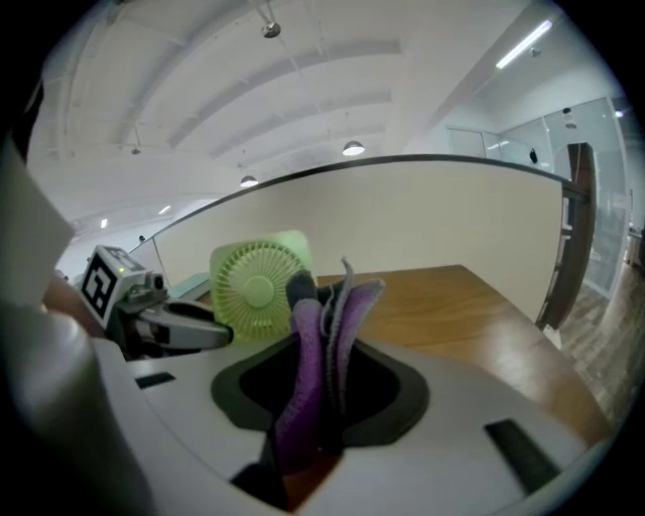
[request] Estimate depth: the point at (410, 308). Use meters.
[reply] 0.224 m
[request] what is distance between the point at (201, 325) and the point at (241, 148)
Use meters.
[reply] 5.140 m
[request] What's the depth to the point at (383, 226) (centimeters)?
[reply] 33.0 cm
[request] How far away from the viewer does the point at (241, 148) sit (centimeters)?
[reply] 346.2 cm
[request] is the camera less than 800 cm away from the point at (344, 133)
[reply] yes
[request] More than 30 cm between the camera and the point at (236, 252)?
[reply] no
